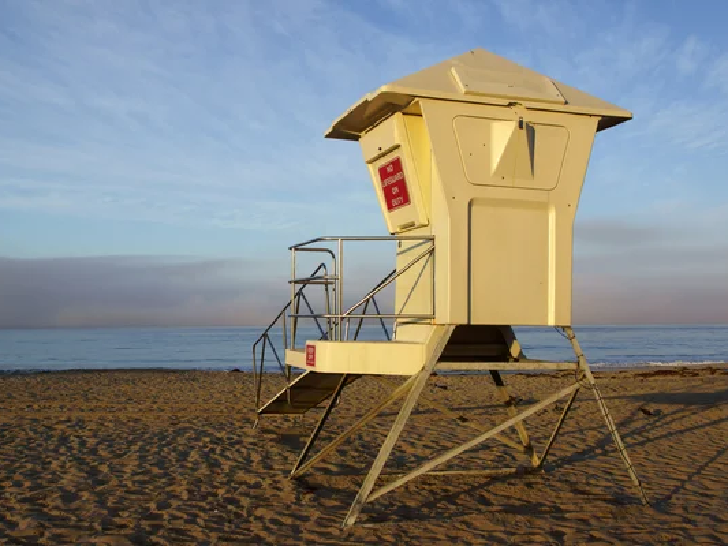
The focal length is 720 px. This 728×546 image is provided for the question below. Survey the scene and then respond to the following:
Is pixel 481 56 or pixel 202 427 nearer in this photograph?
pixel 481 56

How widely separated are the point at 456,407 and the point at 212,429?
583cm

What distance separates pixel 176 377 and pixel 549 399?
2135 centimetres

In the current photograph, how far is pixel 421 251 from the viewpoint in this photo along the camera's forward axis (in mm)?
7573

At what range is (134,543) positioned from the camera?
6.20 meters

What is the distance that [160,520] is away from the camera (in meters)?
6.92

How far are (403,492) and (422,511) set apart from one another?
752 mm

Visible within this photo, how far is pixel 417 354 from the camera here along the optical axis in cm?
683

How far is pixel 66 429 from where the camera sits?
12482 millimetres

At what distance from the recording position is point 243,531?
662 centimetres

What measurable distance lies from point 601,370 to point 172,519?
96.5 ft

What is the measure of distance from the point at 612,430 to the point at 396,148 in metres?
3.58

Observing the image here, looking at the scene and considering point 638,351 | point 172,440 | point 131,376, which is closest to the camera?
point 172,440

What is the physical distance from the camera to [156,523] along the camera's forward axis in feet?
22.4

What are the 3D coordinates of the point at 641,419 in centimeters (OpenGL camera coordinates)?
(542, -287, -1411)

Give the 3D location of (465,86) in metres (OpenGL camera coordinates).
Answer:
(0.97, 1.79, -6.94)

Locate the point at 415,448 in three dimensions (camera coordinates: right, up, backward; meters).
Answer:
(0.78, -2.64, -10.90)

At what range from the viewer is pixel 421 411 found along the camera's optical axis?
1456 cm

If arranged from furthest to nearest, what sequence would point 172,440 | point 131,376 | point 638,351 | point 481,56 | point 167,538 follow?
point 638,351 > point 131,376 > point 172,440 > point 481,56 > point 167,538

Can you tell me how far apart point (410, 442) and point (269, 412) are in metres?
2.27

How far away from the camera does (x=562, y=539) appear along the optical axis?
254 inches

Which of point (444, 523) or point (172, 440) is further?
point (172, 440)

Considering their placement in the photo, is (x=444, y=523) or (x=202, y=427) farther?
(x=202, y=427)
